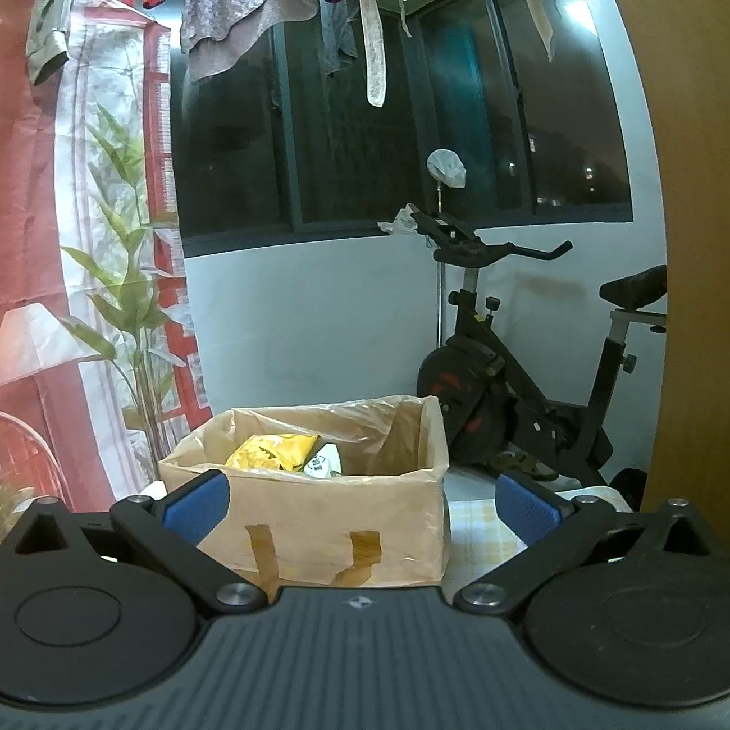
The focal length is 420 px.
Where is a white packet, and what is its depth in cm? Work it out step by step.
Pixel: (324, 464)
Endpoints: (305, 465), (339, 458)
Apparent span = sqrt((339 - 305)^2 + (465 - 458)^2) = 35 px
Actual span ≈ 4.3 cm
Depth = focal length * actual span / apparent span = 420 * 4.3 / 35 = 51.6 cm
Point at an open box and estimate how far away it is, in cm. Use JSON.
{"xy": [332, 523], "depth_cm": 38.6}
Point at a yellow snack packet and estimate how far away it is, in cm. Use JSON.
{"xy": [275, 452], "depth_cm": 48.4}
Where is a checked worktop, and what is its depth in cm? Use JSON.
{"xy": [478, 520], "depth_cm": 62.4}
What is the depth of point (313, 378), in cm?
159.0
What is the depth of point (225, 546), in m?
0.42
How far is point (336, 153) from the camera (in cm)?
167.9
